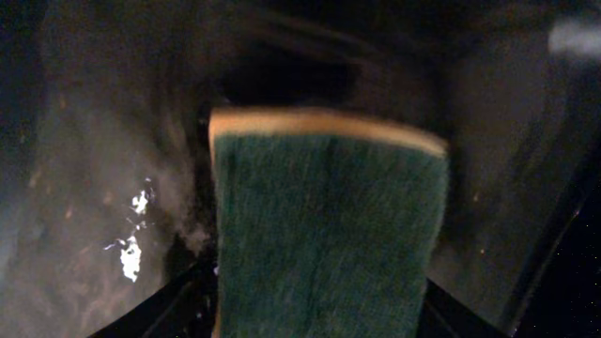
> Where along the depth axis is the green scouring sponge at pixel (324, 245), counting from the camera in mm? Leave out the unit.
68
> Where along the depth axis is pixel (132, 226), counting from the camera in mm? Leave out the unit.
88
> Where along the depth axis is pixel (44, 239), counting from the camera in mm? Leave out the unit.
87
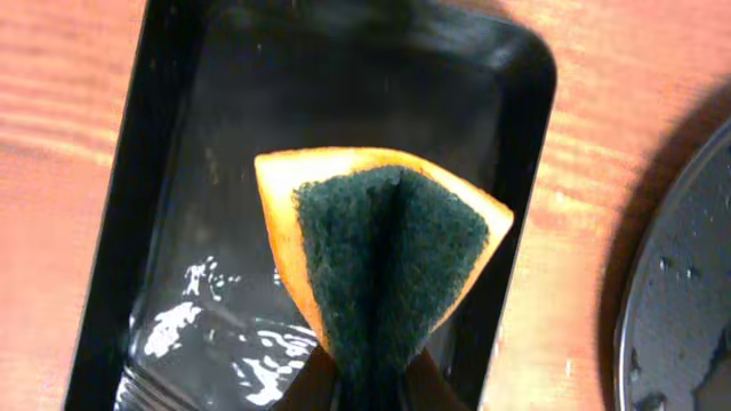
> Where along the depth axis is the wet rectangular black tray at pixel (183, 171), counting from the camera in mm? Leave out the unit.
199
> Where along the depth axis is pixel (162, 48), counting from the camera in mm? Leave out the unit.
171
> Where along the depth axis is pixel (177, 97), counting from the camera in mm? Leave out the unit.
192
